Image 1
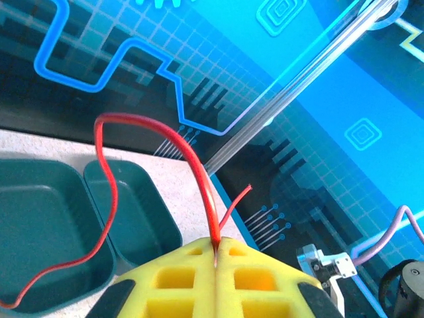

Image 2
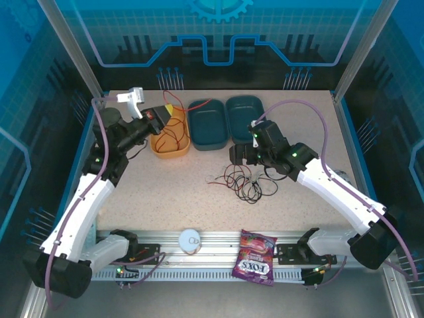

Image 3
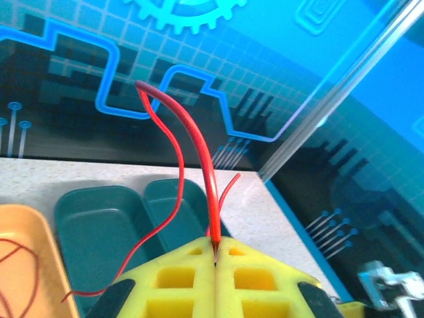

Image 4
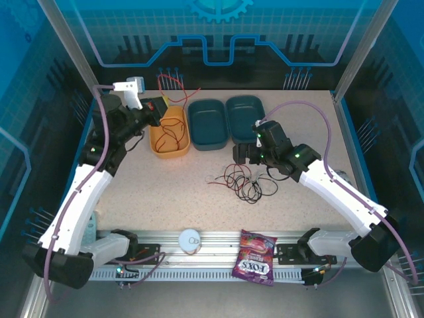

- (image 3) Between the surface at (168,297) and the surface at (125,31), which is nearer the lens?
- The surface at (168,297) is nearer.
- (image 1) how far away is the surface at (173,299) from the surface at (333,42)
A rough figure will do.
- It's about 90 centimeters.
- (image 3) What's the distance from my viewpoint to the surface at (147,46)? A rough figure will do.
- It's roughly 48 centimeters from the lens.
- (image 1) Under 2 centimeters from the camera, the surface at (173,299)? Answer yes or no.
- No
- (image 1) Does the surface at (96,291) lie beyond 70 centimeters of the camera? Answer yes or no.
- No
